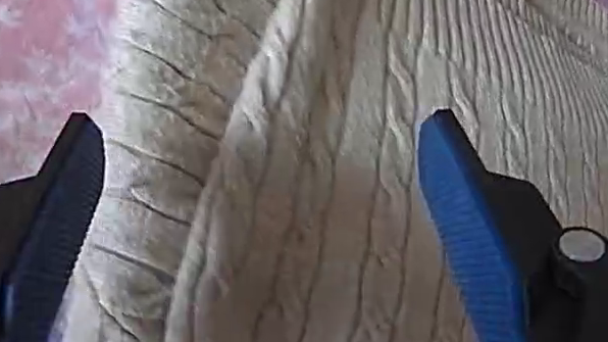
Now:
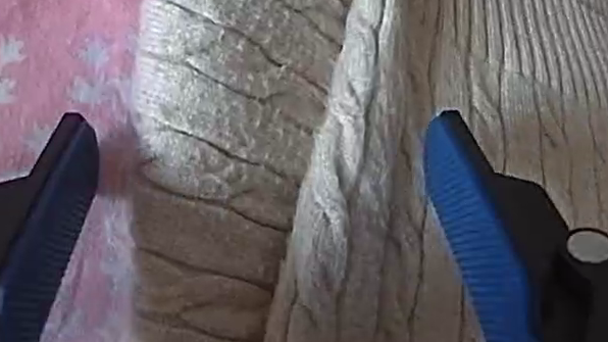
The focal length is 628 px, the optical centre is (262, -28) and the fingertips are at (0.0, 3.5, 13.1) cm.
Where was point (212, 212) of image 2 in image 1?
[165, 110]
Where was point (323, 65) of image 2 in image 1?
[261, 18]
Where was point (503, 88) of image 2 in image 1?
[418, 60]
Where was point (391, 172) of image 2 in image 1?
[309, 102]
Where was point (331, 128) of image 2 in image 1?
[260, 60]
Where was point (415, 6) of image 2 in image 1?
out of view
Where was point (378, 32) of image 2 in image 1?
out of view
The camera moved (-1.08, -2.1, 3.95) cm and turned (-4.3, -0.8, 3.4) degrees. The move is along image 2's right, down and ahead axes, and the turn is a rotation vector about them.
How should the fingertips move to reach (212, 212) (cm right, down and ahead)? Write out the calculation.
Match in image 1: (165, 110)
Lens distortion: large, but it has little effect on this depth
With the camera's turn undone = (165, 110) rotated by (4.3, 0.8, -3.4) degrees = (182, 66)
Shift in y = 66 - 212 = -146 px
Pixels from centre = 66 - (-28) = 94 px
Depth = (focal length * move down - pixels from centre * move ahead) / shift = (628 * (-2.1) - 94 * 3.95) / (-146) = (-1318.8 - 371.3) / (-146) = -1690.1 / (-146) = 11.6 cm
Right of the camera ≈ -1.0 cm
Down from the camera ≈ 4.7 cm
Offset = (right, down, depth) - fingertips = (-1.0, 4.7, 11.6) - (0.0, 3.5, 13.1) = (-1.0, 1.2, -1.5) cm
Would the fingertips close on that exact spot? yes
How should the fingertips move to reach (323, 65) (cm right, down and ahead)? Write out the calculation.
Match in image 1: (261, 18)
Lens distortion: small
With the camera's turn undone = (261, 18) rotated by (4.3, 0.8, -3.4) degrees = (271, -29)
Shift in y = -29 - 65 = -94 px
Pixels from centre = -29 - (-28) = -1 px
Depth = (focal length * move down - pixels from centre * move ahead) / shift = (628 * (-2.1) - (-1) * 3.95) / (-94) = (-1318.8 - (-3.95)) / (-94) = -1314.85 / (-94) = 14.0 cm
Right of the camera = (x - centre x) * depth / focal length = (323 - 262) * 14.0 / 628 = 1.4 cm
Down from the camera = (y - centre y) * depth / focal length = (65 - (-28)) * 14.0 / 628 = 2.1 cm
Offset = (right, down, depth) - fingertips = (1.4, 2.1, 14.0) - (0.0, 3.5, 13.1) = (1.4, -1.4, 0.9) cm
Would the fingertips close on that exact spot? maybe
